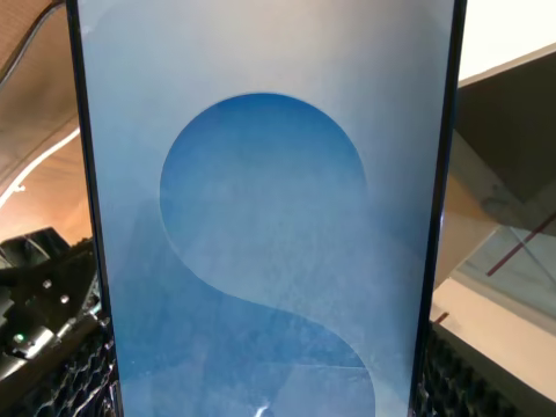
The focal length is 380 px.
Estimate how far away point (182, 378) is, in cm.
9.3
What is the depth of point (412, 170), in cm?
8.1
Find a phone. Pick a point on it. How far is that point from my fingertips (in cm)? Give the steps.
Where the fingertips would meet: at (263, 342), depth ≈ 9.5 cm
Phone: at (265, 104), depth ≈ 7.8 cm
Forward = object depth - fingertip depth = 7.8 - 9.5 = -1.7 cm
Right of the fingertips ≈ 0.1 cm
Down from the fingertips ≈ -5.5 cm
Straight-line distance = √(forward² + right² + down²) = √((-1.7)² + 0.1² + (-5.5)²) = 5.8 cm
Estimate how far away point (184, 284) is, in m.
0.087
